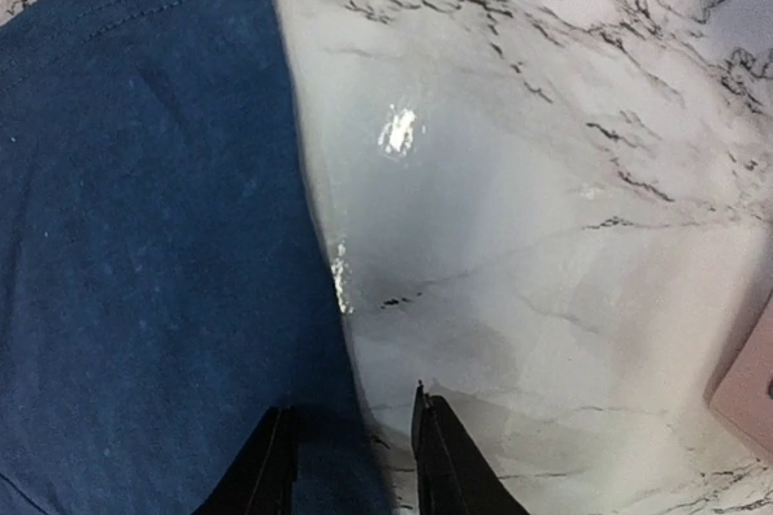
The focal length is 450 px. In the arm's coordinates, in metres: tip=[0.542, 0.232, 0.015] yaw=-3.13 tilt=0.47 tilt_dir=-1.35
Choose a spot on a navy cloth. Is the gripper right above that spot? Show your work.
Navy cloth: pixel (139, 299)
Spot straight below the gripper: (352, 423)
Gap right in the picture ≈ -0.052 m
Gap up in the picture ≈ 0.029 m
Picture right, in the arm's axes = (cos(yaw), sin(yaw)) = (cos(-3.13), sin(-3.13)) = (-1.000, -0.012)
Picture up, in the arm's axes = (-sin(yaw), cos(yaw)) = (0.012, -1.000)
Move = gap right × picture right + gap up × picture up = -0.052 × (-1.000, -0.012) + 0.029 × (0.012, -1.000) = (0.052, -0.028) m
Goal = tip + move = (0.542, 0.232) + (0.052, -0.028) = (0.594, 0.204) m
Length of the move = √(0.052² + (-0.028)²) = 0.059 m
Lined up (within 0.02 m)? 0.059 ≥ 0.02, so no
